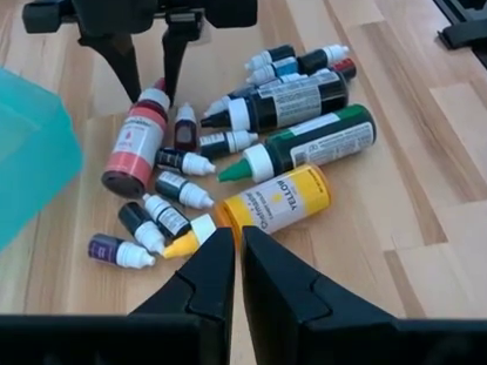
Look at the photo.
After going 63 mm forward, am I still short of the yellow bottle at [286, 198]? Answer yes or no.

Yes.

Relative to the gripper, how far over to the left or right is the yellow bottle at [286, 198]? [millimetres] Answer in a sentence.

I need to move sideways to line up with the yellow bottle at [286, 198], and the move is 44 mm right.

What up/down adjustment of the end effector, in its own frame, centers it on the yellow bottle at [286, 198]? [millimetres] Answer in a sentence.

The up/down move of the end effector in its own frame that lines it up with the yellow bottle at [286, 198] is 43 mm down.

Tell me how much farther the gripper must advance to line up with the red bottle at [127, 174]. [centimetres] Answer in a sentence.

In the gripper's forward direction, the gap from the tips to the red bottle at [127, 174] measures 17.1 cm.

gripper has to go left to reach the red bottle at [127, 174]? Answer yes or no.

Yes.

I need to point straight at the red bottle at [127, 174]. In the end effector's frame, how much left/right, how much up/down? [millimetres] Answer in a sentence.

To center the red bottle at [127, 174] on the tool axis, the gripper moves 68 mm left and 38 mm down.

